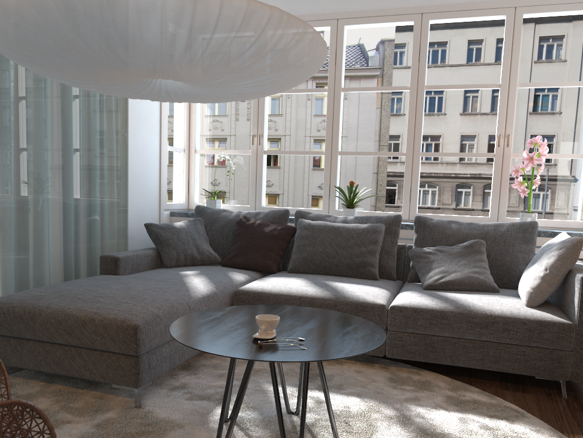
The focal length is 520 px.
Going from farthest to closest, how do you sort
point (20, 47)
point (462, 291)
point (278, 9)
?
1. point (462, 291)
2. point (20, 47)
3. point (278, 9)

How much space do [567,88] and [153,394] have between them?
56.9 m

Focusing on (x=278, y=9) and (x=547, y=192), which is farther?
(x=547, y=192)

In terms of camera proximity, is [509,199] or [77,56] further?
[509,199]

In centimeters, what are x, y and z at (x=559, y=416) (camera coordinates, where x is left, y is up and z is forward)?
(-128, -94, 242)

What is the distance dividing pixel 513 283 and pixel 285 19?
95.1 inches

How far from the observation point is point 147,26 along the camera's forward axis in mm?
1757

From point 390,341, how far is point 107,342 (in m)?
1.52

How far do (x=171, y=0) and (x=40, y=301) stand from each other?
1.65m

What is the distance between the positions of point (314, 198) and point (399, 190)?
9.98 metres

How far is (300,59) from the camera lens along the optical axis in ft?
7.02

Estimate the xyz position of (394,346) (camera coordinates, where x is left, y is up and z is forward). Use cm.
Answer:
(-58, -72, 290)

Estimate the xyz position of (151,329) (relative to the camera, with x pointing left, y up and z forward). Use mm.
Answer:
(646, -509, 2371)

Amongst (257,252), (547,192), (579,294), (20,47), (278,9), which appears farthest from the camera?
(547,192)

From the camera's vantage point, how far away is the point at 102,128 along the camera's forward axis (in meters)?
3.77

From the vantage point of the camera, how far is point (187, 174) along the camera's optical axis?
494 cm

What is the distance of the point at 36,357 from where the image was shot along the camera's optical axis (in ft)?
8.07

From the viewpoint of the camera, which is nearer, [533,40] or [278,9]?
[278,9]

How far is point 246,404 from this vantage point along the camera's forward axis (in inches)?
94.0

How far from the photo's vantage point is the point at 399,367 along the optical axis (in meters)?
3.02

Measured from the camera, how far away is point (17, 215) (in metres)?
3.06

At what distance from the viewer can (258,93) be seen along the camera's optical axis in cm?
250

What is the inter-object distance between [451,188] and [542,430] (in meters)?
56.7
